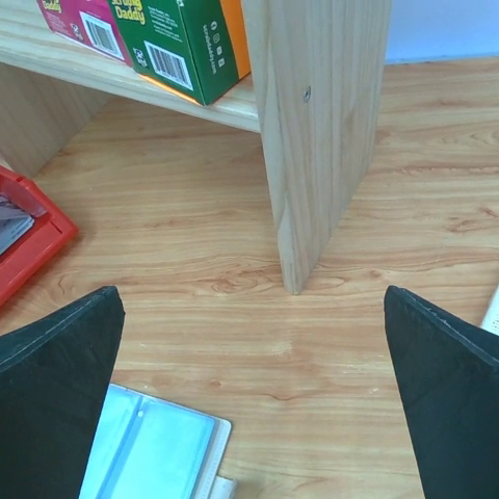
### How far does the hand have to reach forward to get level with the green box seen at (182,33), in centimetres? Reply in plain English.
The forward distance from the fingertips along the gripper's pointing direction to the green box seen at (182,33) is 15.2 cm.

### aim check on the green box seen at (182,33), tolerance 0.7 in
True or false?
False.

